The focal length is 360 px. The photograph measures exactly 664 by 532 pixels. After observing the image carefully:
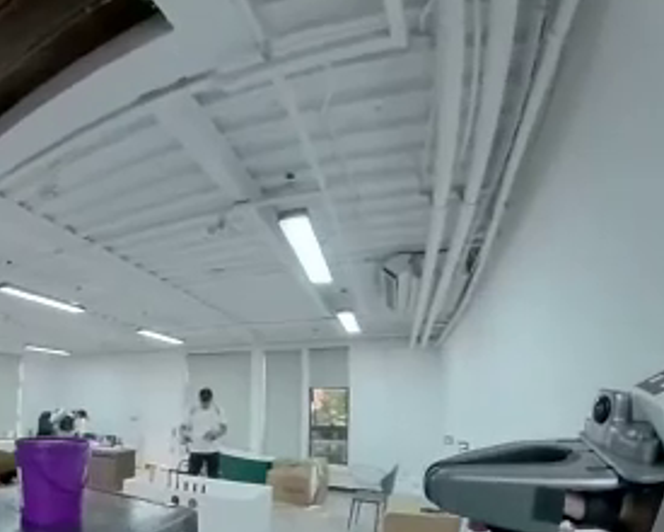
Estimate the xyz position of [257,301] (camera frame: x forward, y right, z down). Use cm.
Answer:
(491.3, -99.5, 45.6)

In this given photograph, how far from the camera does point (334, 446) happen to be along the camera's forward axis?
189.15 inches

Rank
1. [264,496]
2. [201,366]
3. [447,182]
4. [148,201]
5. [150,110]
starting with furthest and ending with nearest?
[201,366] → [264,496] → [148,201] → [447,182] → [150,110]

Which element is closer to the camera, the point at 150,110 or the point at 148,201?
the point at 150,110

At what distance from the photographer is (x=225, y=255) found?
3.558m

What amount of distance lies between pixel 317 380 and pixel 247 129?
3912mm

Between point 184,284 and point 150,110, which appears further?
point 184,284

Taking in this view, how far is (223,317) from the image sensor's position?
5.027m

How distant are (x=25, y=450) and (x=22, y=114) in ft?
5.397

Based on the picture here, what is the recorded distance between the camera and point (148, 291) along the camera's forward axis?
412.6cm

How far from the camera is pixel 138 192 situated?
8.052ft

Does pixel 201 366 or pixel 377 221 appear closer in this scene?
pixel 377 221

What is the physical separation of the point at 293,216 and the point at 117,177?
1.235 metres

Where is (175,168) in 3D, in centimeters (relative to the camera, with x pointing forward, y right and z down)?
(230.0, -98.2, -68.8)

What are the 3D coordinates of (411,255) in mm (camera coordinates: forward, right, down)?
(3772, 774, -114)

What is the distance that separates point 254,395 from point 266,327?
3.247ft

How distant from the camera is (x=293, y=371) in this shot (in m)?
5.084

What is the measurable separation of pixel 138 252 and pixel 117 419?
2.849 m

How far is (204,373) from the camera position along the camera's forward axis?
493.6 cm

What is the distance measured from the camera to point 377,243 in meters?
3.614

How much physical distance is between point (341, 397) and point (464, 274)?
2.462 meters

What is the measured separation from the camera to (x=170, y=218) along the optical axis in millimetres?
2852

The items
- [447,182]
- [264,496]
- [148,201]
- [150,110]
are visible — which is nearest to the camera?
[150,110]
